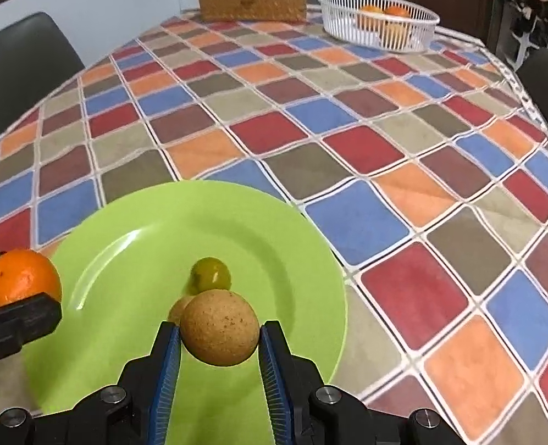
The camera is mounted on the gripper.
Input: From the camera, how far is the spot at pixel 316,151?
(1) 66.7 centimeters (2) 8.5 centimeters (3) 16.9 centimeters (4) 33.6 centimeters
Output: (4) 33.6 centimeters
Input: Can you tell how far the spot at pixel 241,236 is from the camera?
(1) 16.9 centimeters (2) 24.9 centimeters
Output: (2) 24.9 centimeters
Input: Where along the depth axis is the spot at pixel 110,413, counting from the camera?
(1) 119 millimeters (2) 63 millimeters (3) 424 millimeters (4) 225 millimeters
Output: (2) 63 millimeters
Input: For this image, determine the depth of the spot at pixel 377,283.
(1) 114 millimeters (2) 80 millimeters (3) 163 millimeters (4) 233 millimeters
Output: (4) 233 millimeters
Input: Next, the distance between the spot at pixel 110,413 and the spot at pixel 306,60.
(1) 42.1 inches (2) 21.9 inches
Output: (2) 21.9 inches
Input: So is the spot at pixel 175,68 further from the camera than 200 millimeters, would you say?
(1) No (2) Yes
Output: (2) Yes
